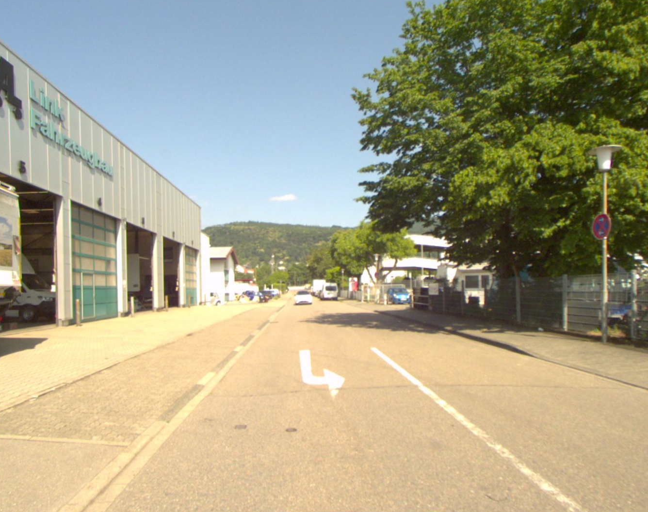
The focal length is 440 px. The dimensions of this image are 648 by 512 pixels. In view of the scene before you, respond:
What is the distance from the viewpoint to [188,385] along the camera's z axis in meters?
7.27

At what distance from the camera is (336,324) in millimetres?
19877

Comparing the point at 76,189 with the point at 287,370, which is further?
the point at 76,189

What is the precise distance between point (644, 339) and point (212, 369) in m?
9.23

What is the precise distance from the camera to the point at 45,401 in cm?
585

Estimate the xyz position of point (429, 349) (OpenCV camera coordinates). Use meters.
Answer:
(2.69, 2.48, 11.72)

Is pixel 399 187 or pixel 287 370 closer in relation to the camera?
pixel 287 370

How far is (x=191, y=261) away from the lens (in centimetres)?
3509

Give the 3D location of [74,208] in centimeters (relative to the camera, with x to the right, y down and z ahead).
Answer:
(-996, -189, 1687)

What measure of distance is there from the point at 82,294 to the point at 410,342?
1283cm

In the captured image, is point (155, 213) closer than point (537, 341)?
No

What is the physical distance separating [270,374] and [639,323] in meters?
7.95

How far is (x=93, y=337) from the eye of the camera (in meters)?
13.3

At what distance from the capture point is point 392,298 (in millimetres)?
38287

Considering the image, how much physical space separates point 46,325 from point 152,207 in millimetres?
9950

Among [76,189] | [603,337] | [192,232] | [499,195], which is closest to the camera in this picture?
[499,195]

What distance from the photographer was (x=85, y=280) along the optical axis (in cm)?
1721

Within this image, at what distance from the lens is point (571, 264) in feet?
43.2

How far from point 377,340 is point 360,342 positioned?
24.5 inches

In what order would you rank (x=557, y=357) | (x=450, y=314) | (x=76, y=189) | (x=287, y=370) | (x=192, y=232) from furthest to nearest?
1. (x=192, y=232)
2. (x=450, y=314)
3. (x=76, y=189)
4. (x=557, y=357)
5. (x=287, y=370)

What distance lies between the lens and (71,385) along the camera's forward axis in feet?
22.6

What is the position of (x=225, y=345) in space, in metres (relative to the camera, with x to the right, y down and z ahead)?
(-2.95, 2.63, 12.54)

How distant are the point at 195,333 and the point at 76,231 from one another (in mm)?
6614
